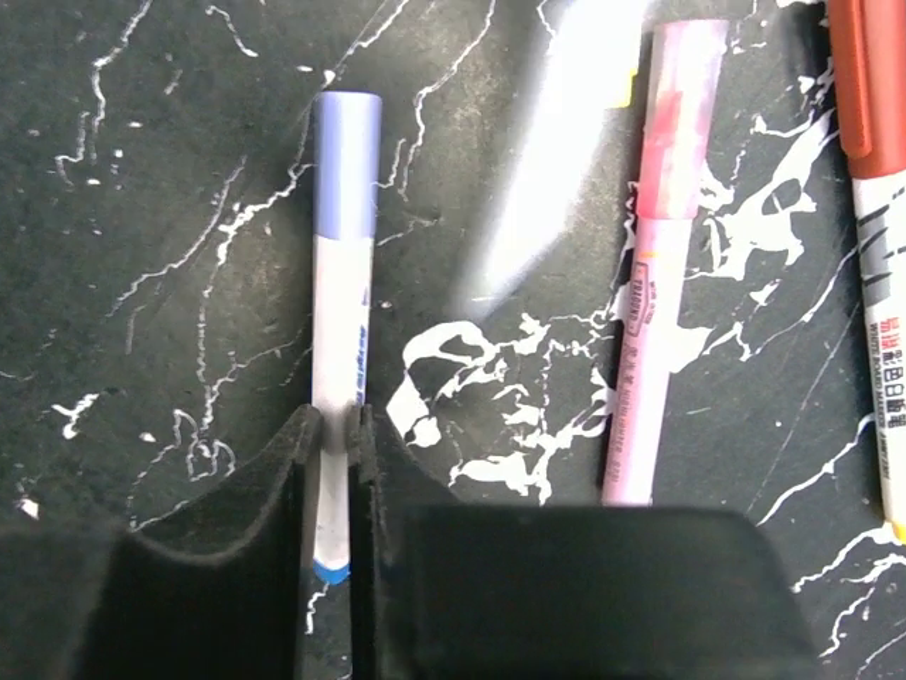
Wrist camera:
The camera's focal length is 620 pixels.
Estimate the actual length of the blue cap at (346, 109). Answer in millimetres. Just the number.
29
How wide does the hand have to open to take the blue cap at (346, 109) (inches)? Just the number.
0.5
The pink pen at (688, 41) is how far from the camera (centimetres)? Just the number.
12.1
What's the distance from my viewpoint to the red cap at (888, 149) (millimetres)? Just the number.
125
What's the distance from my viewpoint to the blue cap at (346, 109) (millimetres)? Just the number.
123
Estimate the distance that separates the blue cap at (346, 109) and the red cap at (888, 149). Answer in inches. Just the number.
4.4
